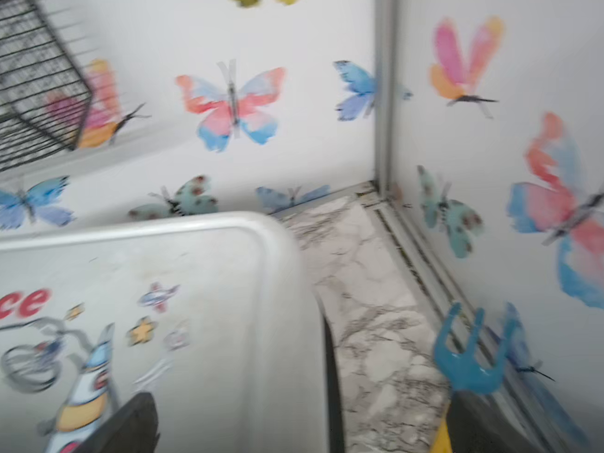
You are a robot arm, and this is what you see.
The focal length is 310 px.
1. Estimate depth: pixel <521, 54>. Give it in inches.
10.2in
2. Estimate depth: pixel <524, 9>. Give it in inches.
9.6in
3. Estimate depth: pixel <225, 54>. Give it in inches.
15.5in
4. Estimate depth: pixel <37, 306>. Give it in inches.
7.8in
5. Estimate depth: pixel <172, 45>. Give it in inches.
14.6in
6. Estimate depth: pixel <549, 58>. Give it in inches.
9.3in
